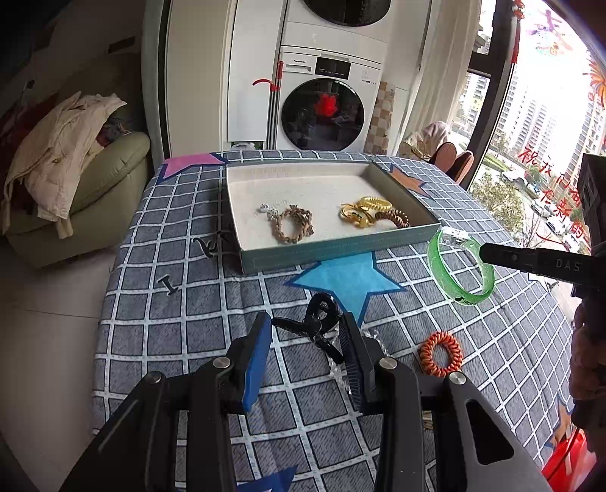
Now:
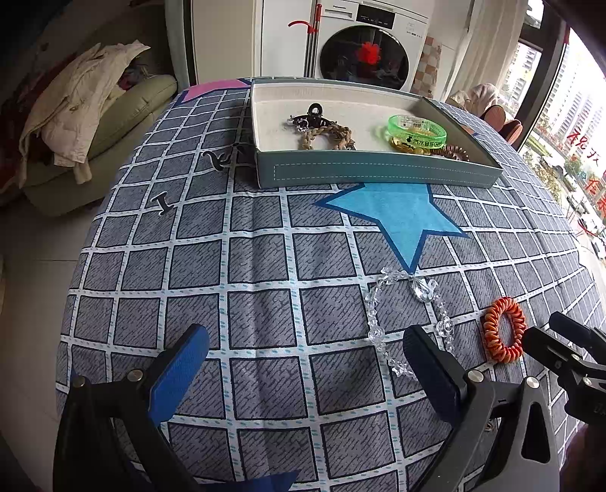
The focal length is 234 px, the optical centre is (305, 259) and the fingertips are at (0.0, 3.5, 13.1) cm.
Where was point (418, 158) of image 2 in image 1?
[363, 237]
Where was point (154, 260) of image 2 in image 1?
[171, 332]
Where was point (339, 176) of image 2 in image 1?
[301, 259]
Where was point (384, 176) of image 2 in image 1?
[336, 254]
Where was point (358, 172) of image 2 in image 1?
[316, 255]
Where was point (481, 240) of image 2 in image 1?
[418, 290]
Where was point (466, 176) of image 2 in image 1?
[406, 238]
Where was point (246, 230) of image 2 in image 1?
[238, 308]
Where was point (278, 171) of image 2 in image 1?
[256, 262]
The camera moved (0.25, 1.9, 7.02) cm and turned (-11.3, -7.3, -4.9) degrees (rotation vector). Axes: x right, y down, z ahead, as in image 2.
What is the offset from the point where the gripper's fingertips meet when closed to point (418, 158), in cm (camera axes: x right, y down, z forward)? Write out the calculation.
Match in image 1: (363, 237)
Lens distortion: too large to triangulate
Depth by eye ≈ 17.3 cm
Right of the camera ≈ 9.8 cm
Down from the camera ≈ -8.7 cm
Offset = (right, down, depth) - fingertips = (9.8, -8.7, 17.3) - (0.0, 3.5, 13.1) = (9.8, -12.2, 4.2) cm
If I closed now, would that point be between the fingertips? no
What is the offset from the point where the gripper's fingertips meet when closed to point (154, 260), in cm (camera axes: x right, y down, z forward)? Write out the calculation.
Match in image 1: (171, 332)
Lens distortion: too large to triangulate
Depth by eye ≈ 14.3 cm
Right of the camera ≈ -10.8 cm
Down from the camera ≈ 0.1 cm
Offset = (right, down, depth) - fingertips = (-10.8, 0.1, 14.3) - (0.0, 3.5, 13.1) = (-10.8, -3.4, 1.2) cm
If I closed now, would that point be between the fingertips? no
